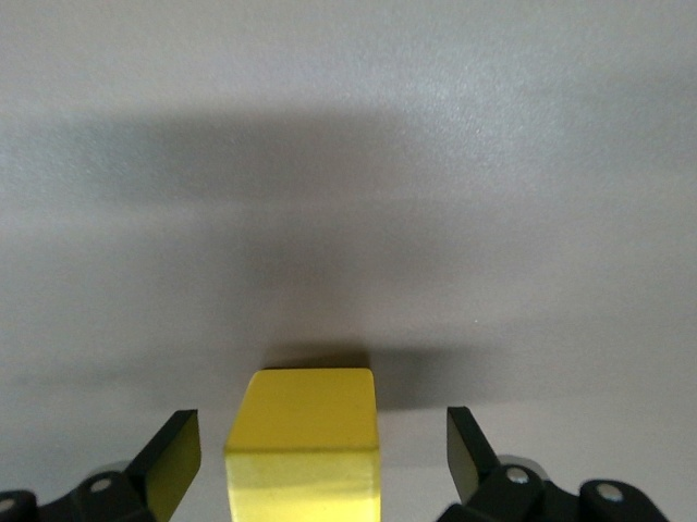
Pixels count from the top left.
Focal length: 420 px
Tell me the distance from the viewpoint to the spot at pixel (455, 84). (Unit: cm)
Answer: Around 14.4 cm.
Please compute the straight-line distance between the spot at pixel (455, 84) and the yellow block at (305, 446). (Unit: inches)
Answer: It's about 5.1 in.
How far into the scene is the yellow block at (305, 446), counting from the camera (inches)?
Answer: It's 5.1 in away.
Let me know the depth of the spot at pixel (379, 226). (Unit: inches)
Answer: 6.2 in, roughly.
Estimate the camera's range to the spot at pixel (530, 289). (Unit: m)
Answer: Roughly 0.163 m.
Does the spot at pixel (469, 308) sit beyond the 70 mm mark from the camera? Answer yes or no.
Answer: Yes.
